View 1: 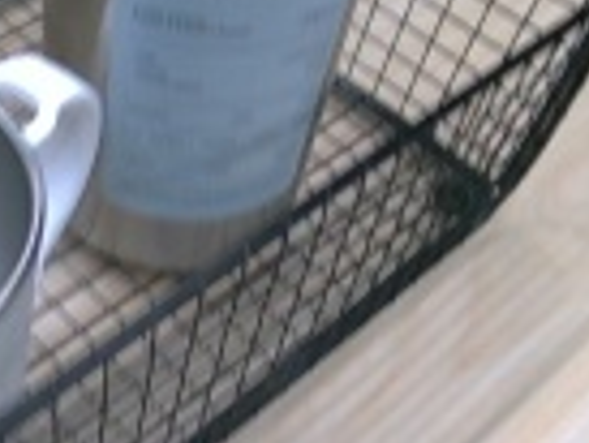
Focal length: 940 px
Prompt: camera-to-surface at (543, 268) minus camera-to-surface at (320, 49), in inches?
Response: 3.9 in.

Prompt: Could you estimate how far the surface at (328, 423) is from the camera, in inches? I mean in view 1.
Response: 11.4 in.

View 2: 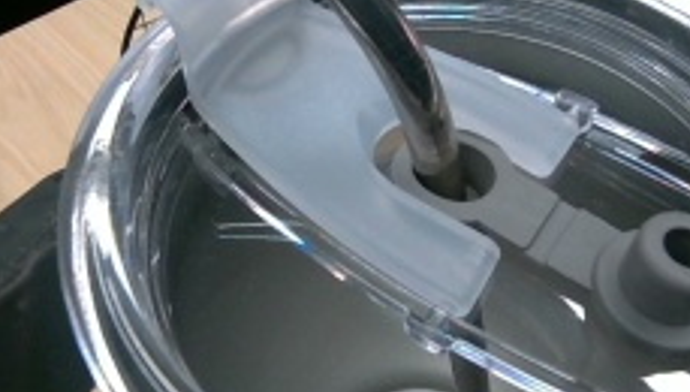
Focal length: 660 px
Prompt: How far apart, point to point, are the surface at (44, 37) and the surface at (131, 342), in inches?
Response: 22.4 in.

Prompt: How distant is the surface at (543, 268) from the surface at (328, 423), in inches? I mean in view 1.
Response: 4.1 in.

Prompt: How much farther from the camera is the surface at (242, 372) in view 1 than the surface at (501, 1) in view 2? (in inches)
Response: 7.4 in.

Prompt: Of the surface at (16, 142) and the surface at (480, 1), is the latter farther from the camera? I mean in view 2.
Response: Nope.

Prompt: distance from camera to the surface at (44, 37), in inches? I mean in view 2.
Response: 22.2 in.

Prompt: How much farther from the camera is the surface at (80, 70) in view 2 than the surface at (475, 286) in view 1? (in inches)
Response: 7.8 in.

